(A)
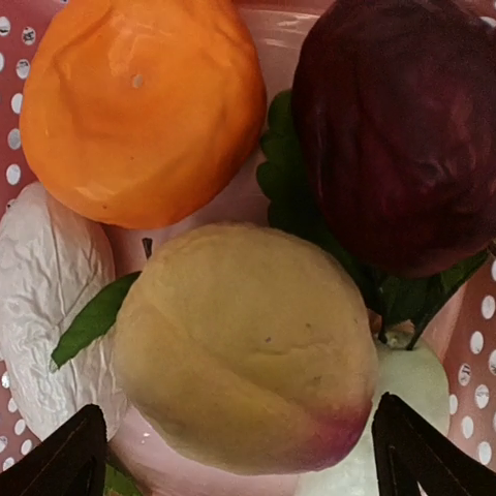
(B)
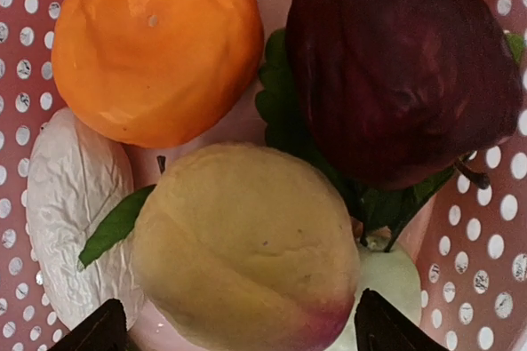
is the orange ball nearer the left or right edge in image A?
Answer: left
